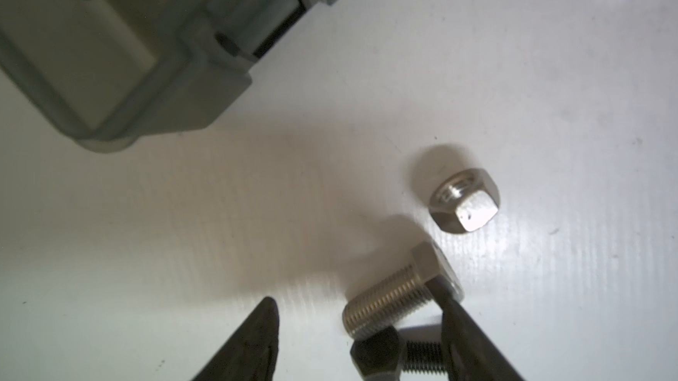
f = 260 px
Compared with the fingertips, the silver screw at pixel (384, 298) sits off to the side by 1.1 cm right.
Compared with the fingertips, the silver nut at pixel (465, 198) sits off to the side by 3.6 cm right.
Compared with the fingertips, the black screw at pixel (384, 358) sits off to the side by 1.0 cm right.
Moving straight along its axis, the tool tip reaches the level of the silver nut at pixel (465, 198) after 1.1 cm.
